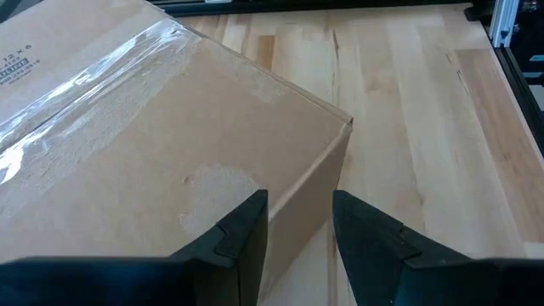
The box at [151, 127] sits 10.7 centimeters from the gripper's fingertips.
